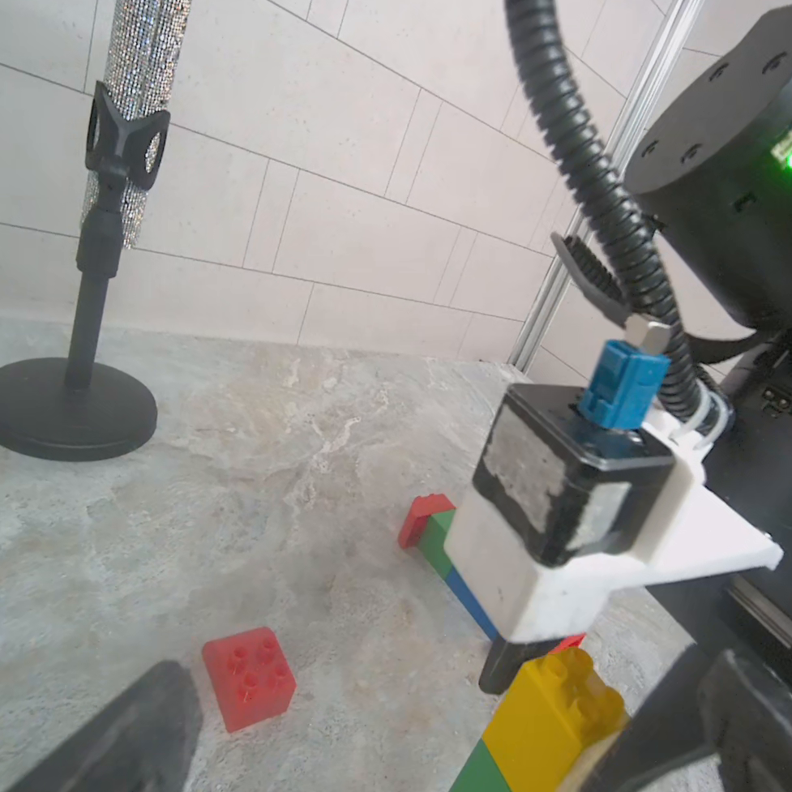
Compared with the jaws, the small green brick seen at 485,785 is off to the right.
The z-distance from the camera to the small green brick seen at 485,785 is 21.6 cm.
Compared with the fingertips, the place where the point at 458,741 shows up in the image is lower.
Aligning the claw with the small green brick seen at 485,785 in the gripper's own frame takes 1.2 cm to the right and 14.7 cm down.
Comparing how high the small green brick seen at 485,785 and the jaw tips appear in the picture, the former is lower.
